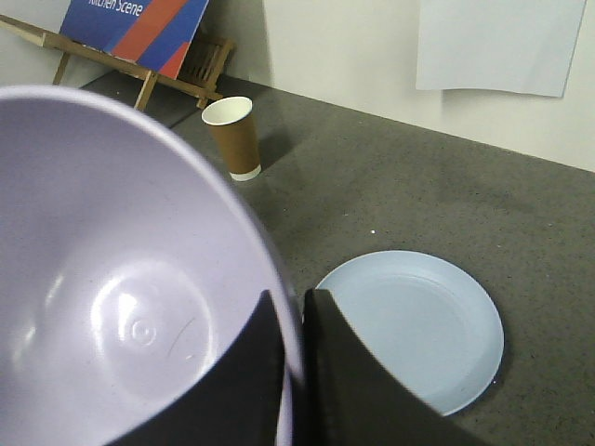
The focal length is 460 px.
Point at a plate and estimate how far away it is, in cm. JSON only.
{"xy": [420, 313], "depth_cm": 55.1}
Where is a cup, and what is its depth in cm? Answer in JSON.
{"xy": [228, 118], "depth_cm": 80.8}
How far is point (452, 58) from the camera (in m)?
0.70
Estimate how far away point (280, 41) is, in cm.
98.7
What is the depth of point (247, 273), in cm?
14.4
